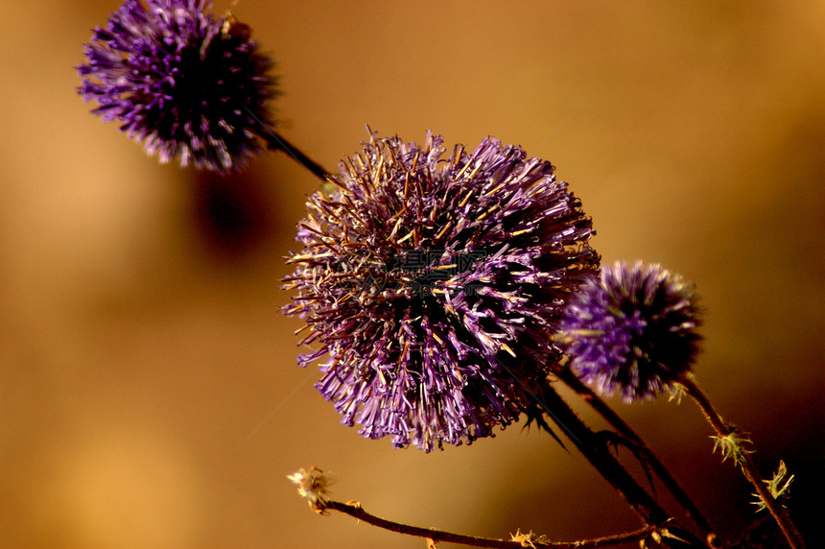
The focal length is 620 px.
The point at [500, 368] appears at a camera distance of eight centimetres.
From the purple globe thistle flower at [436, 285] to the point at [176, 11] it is six centimetres.
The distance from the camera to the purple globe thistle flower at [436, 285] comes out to eight centimetres.
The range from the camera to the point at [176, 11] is nine centimetres.
